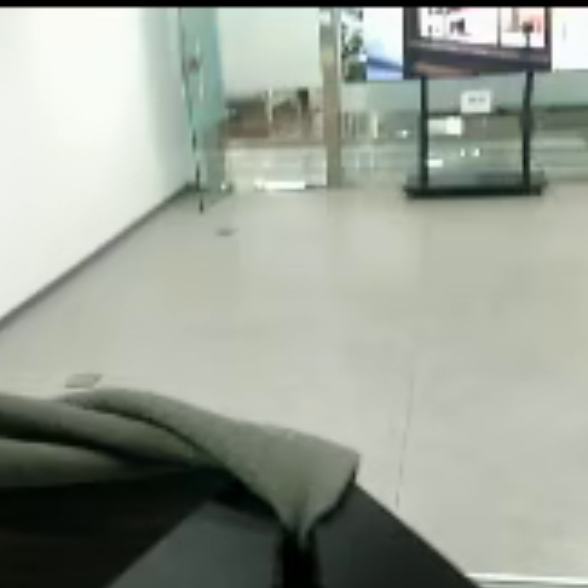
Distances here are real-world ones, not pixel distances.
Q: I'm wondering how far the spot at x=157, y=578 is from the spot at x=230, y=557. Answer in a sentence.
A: In the real scene, the spot at x=230, y=557 and the spot at x=157, y=578 are separated by 1.1cm, point to point.
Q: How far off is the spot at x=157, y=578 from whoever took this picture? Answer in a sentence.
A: The distance from the camera to the spot at x=157, y=578 is 10.4cm.
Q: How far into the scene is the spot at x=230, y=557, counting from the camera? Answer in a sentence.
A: Relative to the camera, the spot at x=230, y=557 sits at a depth of 11.1cm.
